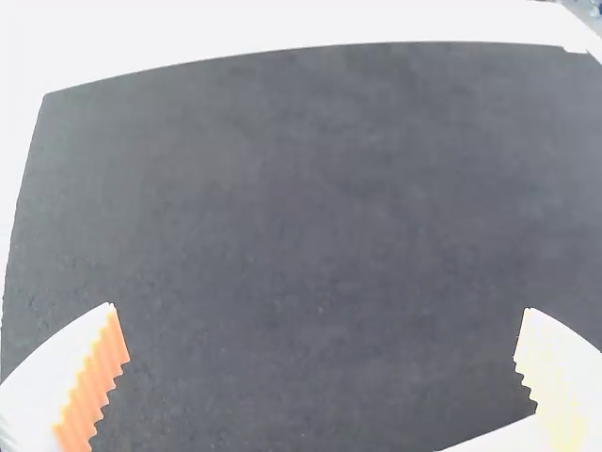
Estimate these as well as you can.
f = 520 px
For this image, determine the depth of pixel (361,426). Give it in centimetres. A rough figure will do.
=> 38
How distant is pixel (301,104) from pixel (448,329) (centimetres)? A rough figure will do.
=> 35
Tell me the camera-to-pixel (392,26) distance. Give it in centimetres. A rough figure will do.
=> 83
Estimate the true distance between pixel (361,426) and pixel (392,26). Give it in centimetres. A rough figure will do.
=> 69
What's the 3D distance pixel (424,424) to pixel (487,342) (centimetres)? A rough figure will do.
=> 10
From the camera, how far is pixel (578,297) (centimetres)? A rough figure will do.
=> 47
